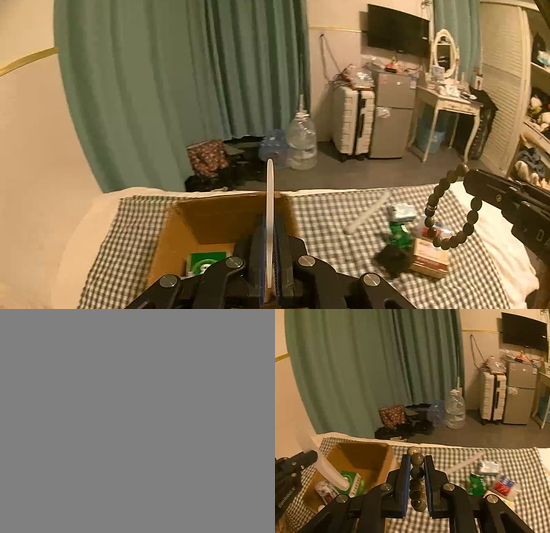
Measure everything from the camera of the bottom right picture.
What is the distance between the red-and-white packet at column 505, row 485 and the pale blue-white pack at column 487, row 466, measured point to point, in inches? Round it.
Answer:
I get 4 inches.
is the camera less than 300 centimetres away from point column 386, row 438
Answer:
Yes
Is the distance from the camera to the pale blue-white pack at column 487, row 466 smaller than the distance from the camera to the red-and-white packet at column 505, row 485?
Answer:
No
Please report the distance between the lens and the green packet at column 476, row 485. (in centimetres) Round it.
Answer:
Approximately 36 centimetres.
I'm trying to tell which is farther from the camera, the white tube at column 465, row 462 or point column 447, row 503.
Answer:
The white tube at column 465, row 462.
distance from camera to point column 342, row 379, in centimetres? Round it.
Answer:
Maybe 99 centimetres.
